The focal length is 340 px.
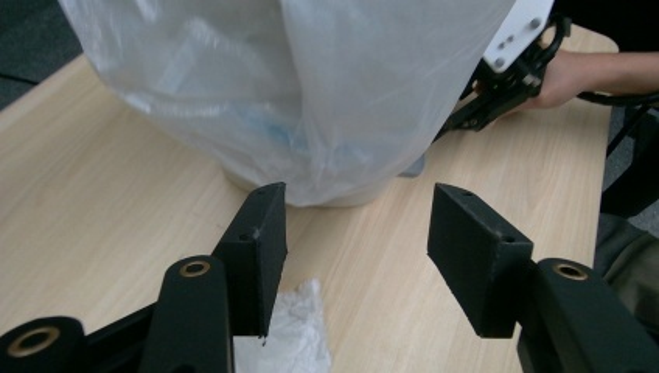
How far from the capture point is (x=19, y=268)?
10.95 inches

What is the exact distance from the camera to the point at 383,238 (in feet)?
1.055

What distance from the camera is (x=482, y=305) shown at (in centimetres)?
7.6

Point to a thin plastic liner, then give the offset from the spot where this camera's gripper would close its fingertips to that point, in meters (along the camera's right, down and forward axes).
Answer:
[311, 94], offset (-0.018, -0.049, 0.038)

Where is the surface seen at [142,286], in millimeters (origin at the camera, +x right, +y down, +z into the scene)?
(-157, 83, 280)

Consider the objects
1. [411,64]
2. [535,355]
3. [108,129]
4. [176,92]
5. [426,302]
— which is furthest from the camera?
[108,129]

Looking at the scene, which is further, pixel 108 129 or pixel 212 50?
pixel 108 129

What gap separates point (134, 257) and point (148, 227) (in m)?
0.028

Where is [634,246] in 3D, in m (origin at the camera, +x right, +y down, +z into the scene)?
(0.405, 0.079, 0.444)

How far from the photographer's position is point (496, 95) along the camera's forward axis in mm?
303

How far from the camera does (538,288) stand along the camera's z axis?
0.067 meters

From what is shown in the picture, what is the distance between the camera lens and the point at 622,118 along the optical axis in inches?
53.67

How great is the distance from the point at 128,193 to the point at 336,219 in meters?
0.199

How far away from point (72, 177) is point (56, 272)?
3.62 inches

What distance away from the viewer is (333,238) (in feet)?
1.039

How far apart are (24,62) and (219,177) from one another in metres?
1.430

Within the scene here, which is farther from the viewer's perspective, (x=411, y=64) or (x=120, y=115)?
(x=120, y=115)

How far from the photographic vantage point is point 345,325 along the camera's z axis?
0.281 meters
